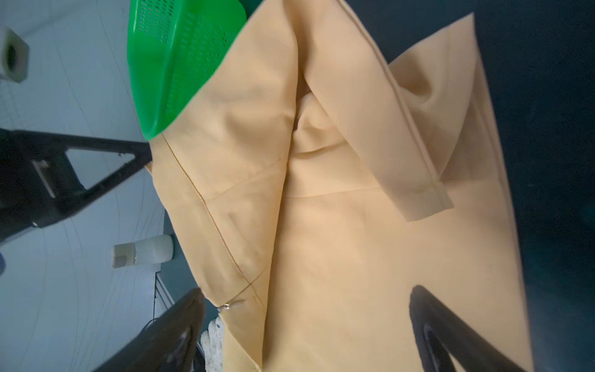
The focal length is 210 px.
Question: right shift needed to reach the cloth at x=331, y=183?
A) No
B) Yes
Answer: B

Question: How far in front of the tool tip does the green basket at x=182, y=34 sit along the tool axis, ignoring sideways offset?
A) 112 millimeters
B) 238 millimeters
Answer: B

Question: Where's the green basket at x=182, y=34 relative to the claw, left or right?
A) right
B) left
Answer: B

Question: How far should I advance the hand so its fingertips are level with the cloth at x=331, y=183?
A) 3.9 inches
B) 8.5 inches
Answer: A

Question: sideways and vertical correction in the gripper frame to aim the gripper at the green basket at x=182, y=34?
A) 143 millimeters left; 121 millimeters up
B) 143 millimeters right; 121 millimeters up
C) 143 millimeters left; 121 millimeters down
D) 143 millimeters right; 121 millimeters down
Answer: A

